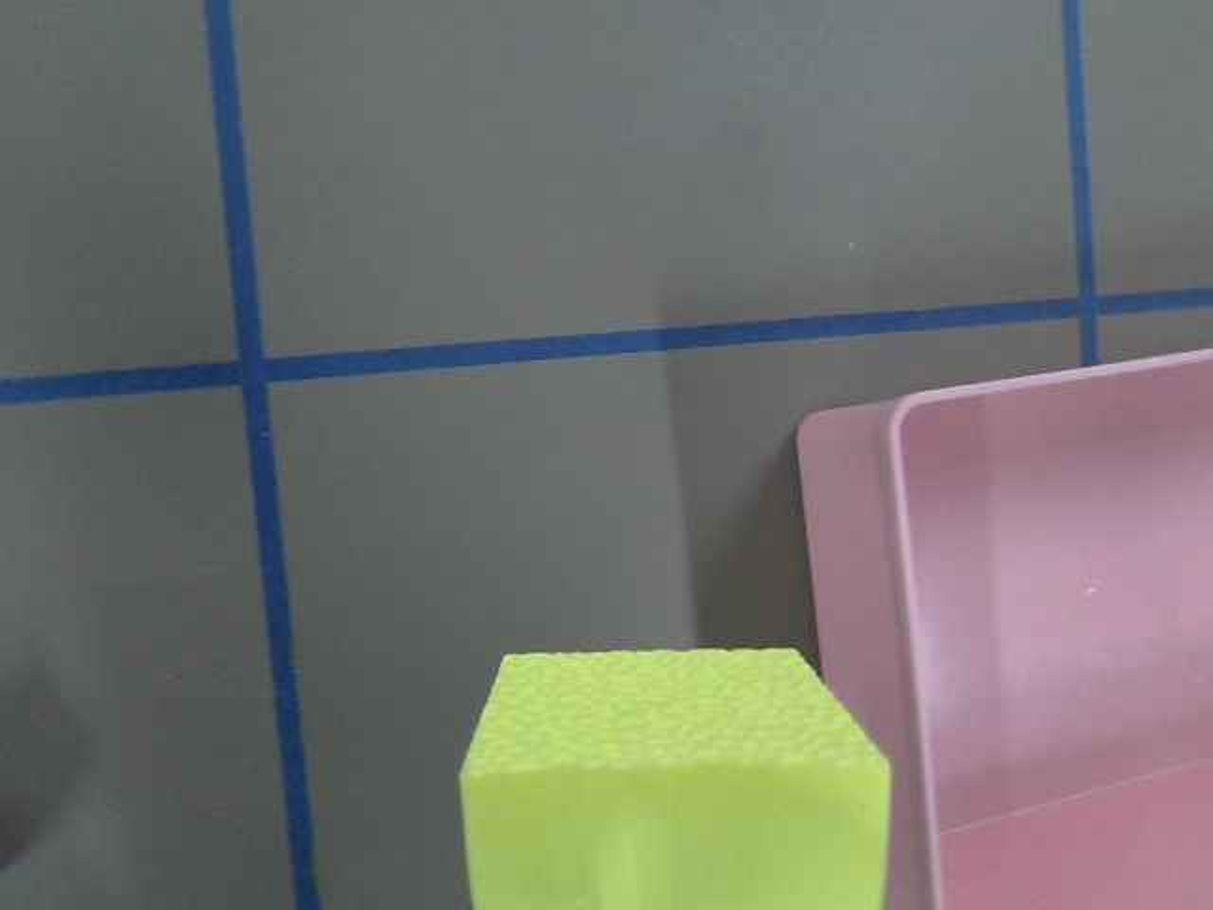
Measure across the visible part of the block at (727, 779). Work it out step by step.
Real span ≈ 4.6 cm
Opposite edges: (461, 779), (889, 779)
Apparent span = 889 - 461 = 428 px
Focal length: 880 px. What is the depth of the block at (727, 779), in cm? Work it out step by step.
Depth = focal length * real span / apparent span = 880 * 4.6 / 428 = 9.5 cm
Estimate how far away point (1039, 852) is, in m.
0.428
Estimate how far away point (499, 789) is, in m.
0.095
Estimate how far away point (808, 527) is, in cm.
41.4
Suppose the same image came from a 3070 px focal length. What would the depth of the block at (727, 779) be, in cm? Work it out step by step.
Depth = focal length * real span / apparent span = 3070 * 4.6 / 428 = 33.0 cm
